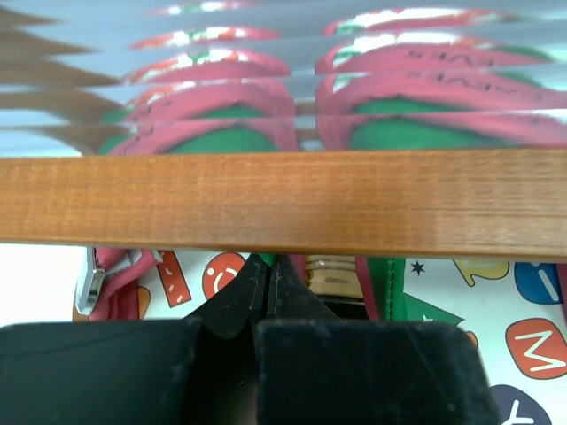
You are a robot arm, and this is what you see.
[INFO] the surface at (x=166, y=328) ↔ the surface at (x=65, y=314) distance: 0.437 m
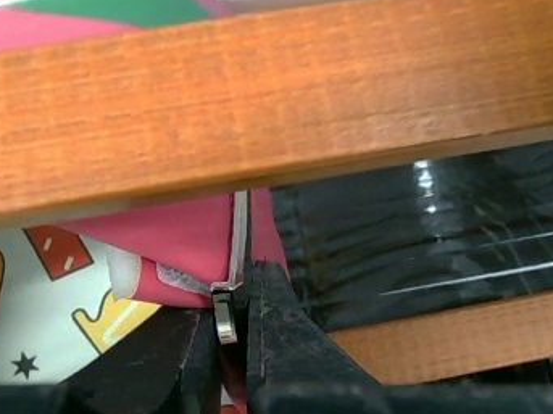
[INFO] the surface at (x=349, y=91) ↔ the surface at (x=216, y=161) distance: 0.018 m
